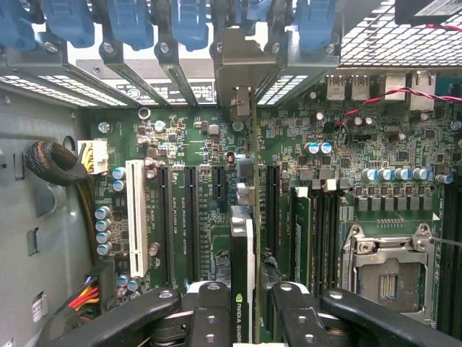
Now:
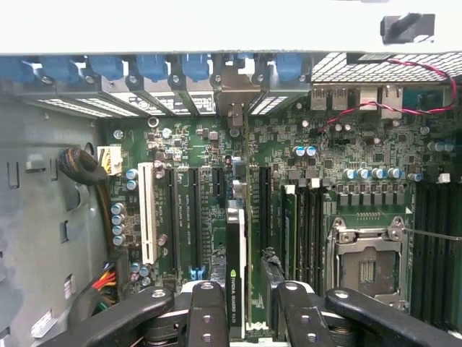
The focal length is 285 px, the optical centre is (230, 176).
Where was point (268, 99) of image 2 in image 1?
[283, 80]
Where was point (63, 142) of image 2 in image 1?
[33, 134]
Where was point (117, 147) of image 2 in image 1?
[102, 141]
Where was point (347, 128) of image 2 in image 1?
[368, 121]
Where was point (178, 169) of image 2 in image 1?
[173, 168]
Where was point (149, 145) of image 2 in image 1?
[139, 140]
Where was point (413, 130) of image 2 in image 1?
[443, 125]
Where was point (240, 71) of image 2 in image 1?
[248, 38]
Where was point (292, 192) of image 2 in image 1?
[305, 195]
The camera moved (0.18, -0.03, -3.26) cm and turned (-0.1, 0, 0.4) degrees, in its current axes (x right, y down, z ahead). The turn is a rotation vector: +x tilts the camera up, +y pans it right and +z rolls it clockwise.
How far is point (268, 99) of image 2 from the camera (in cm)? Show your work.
Match in image 1: (283, 80)
Lens distortion: small
Without the rotation = (283, 80) rotated by (0.1, 0, -0.4) degrees = (282, 79)
Parallax in y = 79 − 99 = -20 px
Pixels from centre = 79 − 176 = -97 px
Depth = (focal length × move down − pixels from centre × move ahead) / parallax = (285 × (-0.03) − (-97) × (-3.26)) / (-20) = (-8.55 − 316.22) / (-20) = -324.77 / (-20) = 16.2 cm
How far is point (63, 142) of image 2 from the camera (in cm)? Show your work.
Match in image 1: (33, 134)
Lens distortion: small
Without the rotation = (33, 134) rotated by (0.1, 0, -0.4) degrees = (33, 135)
Parallax in x = 33 − 63 = -30 px
Pixels from centre = 33 − 230 = -197 px
Depth = (focal length × move right − pixels from centre × move ahead) / parallax = (285 × 0.18 − (-197) × (-3.26)) / (-30) = (51.3 − 642.22) / (-30) = -590.92 / (-30) = 19.7 cm
